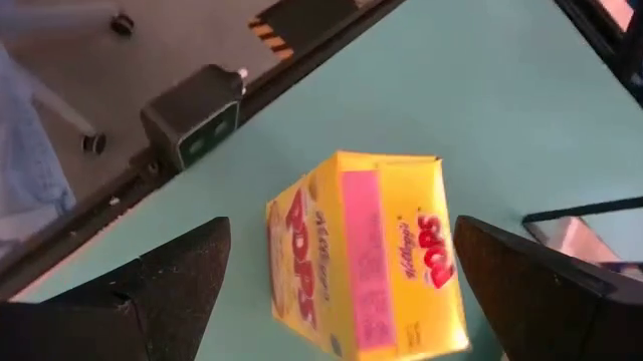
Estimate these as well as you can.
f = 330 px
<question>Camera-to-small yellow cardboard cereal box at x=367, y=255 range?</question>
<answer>3.6 inches</answer>
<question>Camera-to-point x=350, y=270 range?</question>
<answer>3.5 inches</answer>
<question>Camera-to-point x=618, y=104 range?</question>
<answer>14.5 inches</answer>
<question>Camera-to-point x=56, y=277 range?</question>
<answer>6.1 inches</answer>
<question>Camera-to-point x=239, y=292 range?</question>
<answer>7.2 inches</answer>
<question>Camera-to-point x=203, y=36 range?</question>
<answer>36.8 inches</answer>
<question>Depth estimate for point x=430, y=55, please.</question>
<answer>11.1 inches</answer>
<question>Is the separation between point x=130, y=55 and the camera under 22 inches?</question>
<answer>No</answer>
